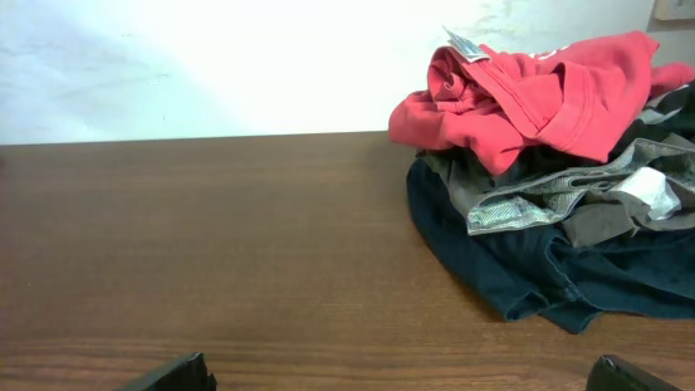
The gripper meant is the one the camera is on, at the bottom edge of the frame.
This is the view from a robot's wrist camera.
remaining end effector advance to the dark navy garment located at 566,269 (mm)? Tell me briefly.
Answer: Something like 193 mm.
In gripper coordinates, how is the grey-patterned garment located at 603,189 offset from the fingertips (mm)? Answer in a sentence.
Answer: Go 148 mm to the right, 28 mm down and 209 mm forward.
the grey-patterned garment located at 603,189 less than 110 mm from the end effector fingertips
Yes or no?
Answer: No.
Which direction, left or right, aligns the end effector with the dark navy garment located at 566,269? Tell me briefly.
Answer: Should be right.
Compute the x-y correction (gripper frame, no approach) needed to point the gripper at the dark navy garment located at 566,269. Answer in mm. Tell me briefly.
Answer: Move 125 mm to the right and 86 mm down.
